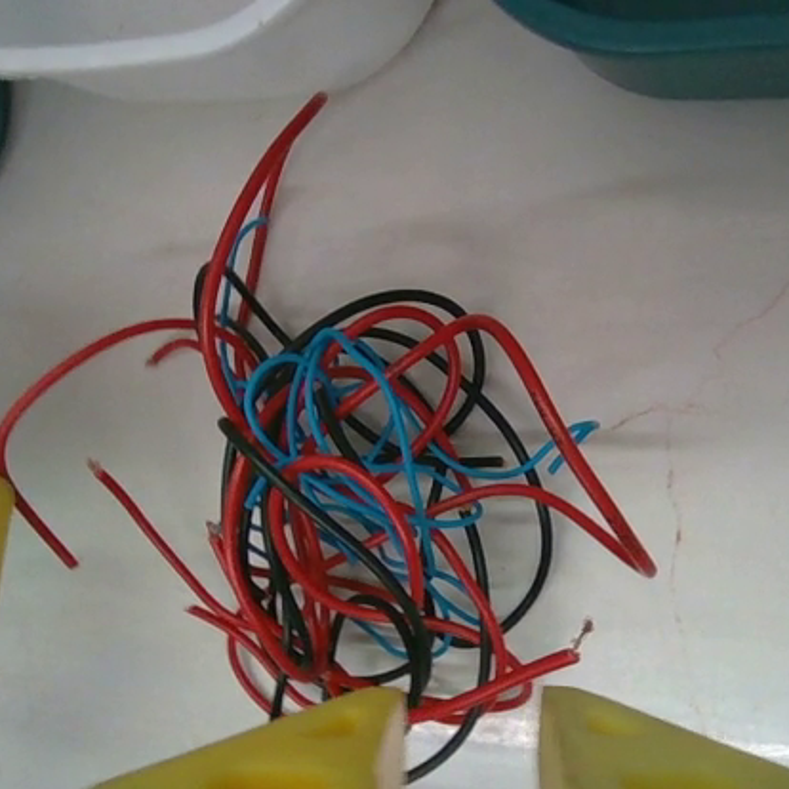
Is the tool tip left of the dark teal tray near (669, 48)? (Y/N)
Y
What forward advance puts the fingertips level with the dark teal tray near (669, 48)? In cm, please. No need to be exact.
about 8 cm
